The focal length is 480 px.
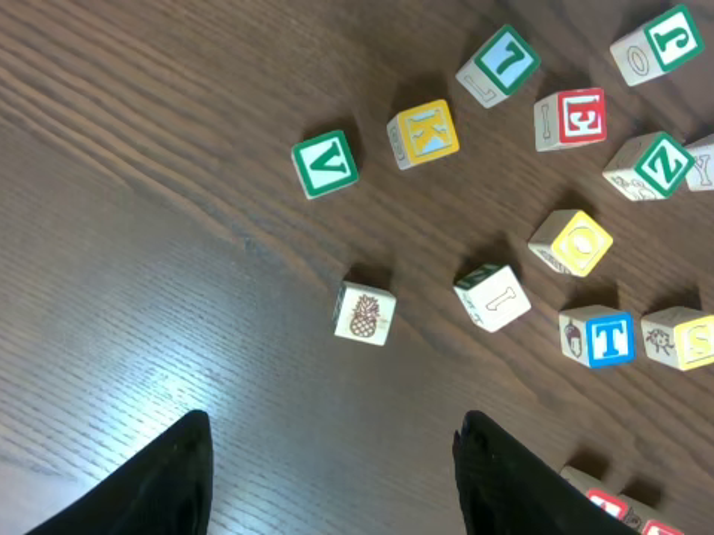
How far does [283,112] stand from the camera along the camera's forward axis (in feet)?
0.961

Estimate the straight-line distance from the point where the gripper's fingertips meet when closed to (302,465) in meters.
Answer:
0.243

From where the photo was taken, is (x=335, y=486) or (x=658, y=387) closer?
(x=335, y=486)

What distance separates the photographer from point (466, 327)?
1.056 ft

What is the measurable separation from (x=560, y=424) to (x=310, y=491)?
6.93 inches

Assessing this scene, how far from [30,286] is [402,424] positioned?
250 millimetres

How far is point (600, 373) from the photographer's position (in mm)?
338

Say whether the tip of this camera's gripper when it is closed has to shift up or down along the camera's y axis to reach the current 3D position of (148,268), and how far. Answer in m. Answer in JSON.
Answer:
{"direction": "up", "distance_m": 0.033}

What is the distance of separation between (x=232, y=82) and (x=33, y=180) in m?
0.133

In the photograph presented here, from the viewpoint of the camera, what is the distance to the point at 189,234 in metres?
0.292

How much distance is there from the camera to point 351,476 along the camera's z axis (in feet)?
1.053

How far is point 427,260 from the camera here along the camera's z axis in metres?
0.314

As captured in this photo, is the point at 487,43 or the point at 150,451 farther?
the point at 487,43

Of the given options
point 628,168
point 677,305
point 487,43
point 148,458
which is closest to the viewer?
point 148,458

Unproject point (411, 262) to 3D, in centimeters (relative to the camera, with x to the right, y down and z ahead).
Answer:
(3.4, -0.3, 31.3)

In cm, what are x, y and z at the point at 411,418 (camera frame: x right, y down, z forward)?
(3.5, 10.0, 32.3)

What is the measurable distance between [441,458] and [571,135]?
0.724ft

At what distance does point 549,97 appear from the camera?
0.294 metres

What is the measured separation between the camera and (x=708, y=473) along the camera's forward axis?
1.172ft

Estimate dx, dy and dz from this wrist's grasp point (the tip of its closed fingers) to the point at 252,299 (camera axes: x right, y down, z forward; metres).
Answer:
(-0.060, -0.014, 0.206)

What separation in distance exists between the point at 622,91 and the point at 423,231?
0.522 feet

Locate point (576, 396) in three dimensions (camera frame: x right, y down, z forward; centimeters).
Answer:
(14.9, 8.8, 33.7)

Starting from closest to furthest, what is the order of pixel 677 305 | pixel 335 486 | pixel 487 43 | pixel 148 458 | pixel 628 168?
1. pixel 148 458
2. pixel 487 43
3. pixel 628 168
4. pixel 335 486
5. pixel 677 305

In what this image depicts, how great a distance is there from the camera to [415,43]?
0.985 feet

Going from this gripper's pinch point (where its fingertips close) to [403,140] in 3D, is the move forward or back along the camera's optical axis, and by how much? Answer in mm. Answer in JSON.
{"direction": "forward", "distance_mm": 180}

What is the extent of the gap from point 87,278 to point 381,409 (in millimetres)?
203

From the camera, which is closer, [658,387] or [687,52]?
[687,52]
